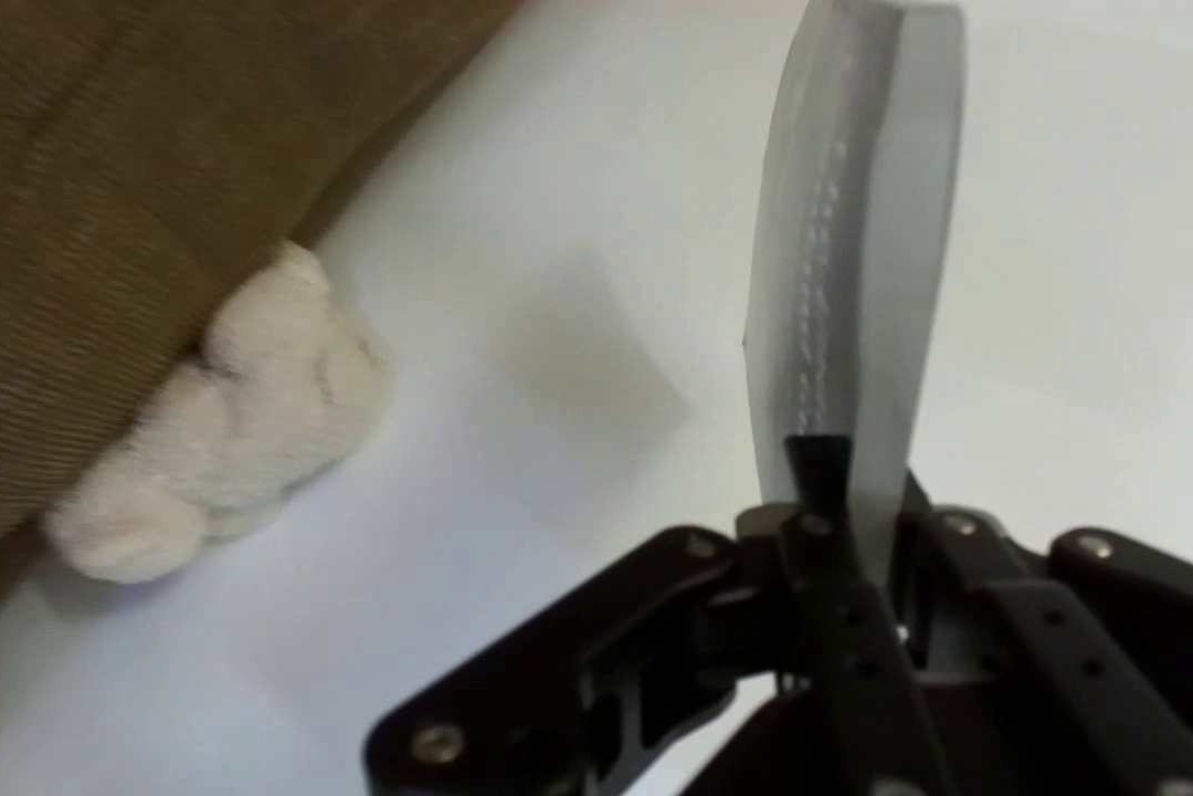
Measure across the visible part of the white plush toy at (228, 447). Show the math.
Physical size ≈ 16.6 cm
Endpoints: (116, 581), (342, 314)
Size in the image = √((342 − 116)² + (581 − 314)²) = 350 px
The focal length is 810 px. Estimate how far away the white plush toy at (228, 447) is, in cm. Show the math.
Distance = focal length × physical size / size in the image = 810 × 16.6 / 350 = 38.4 cm
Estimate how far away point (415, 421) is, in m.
0.449
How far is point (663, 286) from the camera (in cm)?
46.3
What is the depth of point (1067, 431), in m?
0.404
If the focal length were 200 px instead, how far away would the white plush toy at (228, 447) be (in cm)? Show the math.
Distance = focal length × physical size / size in the image = 200 × 16.6 / 350 = 9.5 cm
